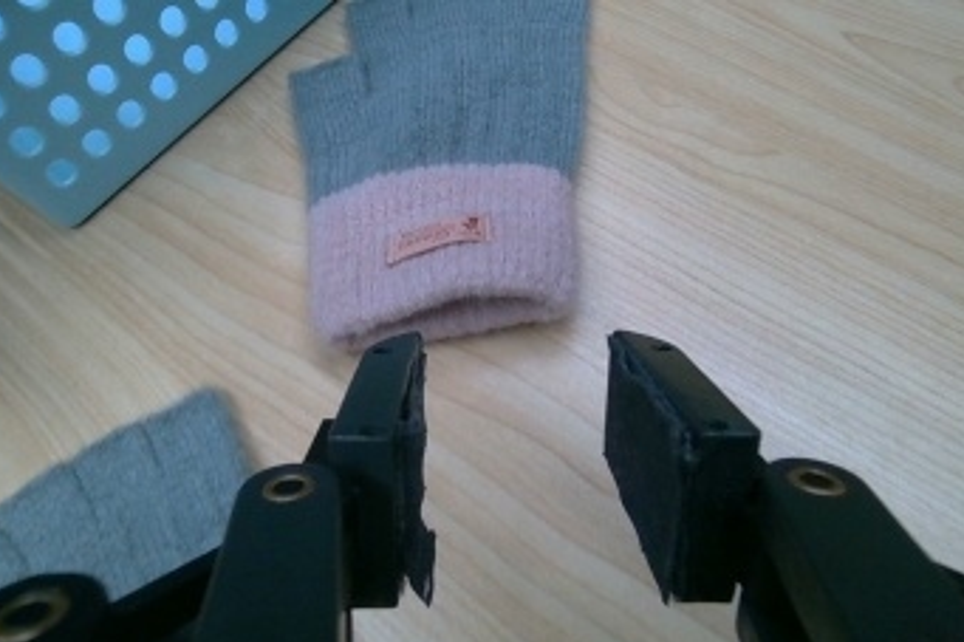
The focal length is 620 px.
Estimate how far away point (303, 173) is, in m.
0.219
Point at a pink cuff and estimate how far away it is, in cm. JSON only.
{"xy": [439, 241], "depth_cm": 18.0}
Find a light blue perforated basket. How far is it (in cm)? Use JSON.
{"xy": [55, 86], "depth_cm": 18.2}
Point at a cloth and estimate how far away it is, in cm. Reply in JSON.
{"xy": [439, 117], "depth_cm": 20.9}
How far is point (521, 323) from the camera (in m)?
0.188
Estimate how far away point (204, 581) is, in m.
0.066
